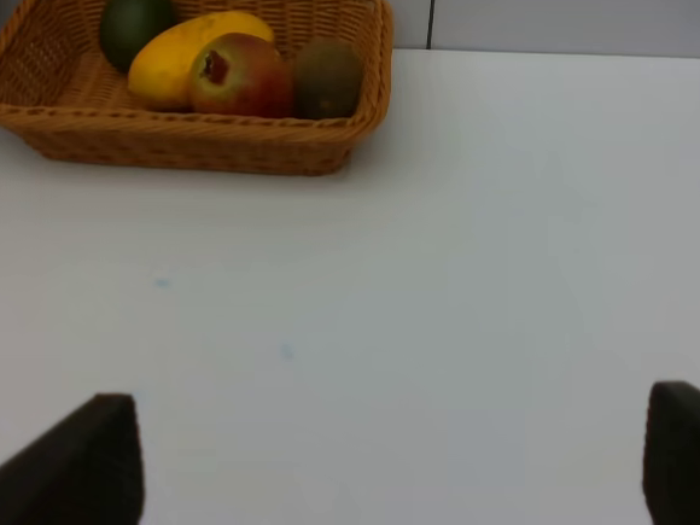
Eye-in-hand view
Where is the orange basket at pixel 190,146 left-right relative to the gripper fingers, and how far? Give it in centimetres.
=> 13.2 cm to the left, roughly.
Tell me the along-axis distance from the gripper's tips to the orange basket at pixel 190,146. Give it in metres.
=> Estimated 0.411 m.
